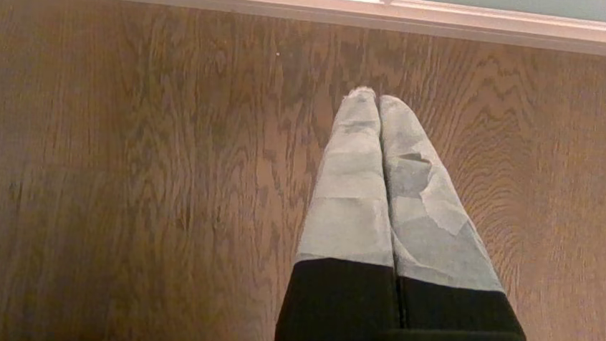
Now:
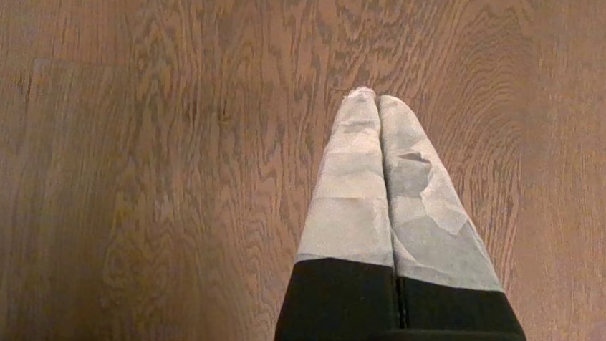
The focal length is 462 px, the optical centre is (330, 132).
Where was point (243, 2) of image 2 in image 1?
[237, 105]
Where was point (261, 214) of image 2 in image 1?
[254, 323]
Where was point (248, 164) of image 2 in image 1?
[242, 271]
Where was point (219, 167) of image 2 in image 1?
[212, 274]
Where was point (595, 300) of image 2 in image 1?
out of view
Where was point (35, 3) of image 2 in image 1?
[25, 105]
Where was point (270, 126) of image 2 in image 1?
[264, 233]
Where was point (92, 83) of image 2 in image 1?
[83, 188]
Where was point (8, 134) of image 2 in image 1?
out of view
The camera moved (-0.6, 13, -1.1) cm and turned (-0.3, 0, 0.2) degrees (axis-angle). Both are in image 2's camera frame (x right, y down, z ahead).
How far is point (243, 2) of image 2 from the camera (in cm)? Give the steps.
Same point in image 1: (237, 105)
Lens distortion: small
Without the rotation = (237, 105) rotated by (0.3, 0, -0.2) degrees = (237, 103)
Parallax in y = 103 - 2 = 101 px
Pixels from centre = 103 - 132 = -29 px
Depth = (focal length · move down - pixels from centre · move ahead) / parallax = (462 · 13 - (-29) · (-1.1)) / 101 = (6006 - 31.9) / 101 = 5974.1 / 101 = 59.1 cm
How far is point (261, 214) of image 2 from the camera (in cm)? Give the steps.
Same point in image 1: (254, 323)
Lens distortion: small
Without the rotation = (254, 323) rotated by (0.3, 0, -0.2) degrees = (255, 320)
Parallax in y = 320 - 214 = 106 px
Pixels from centre = 320 - 132 = 188 px
Depth = (focal length · move down - pixels from centre · move ahead) / parallax = (462 · 13 - 188 · (-1.1)) / 106 = (6006 - (-206.8)) / 106 = 6212.8 / 106 = 58.6 cm
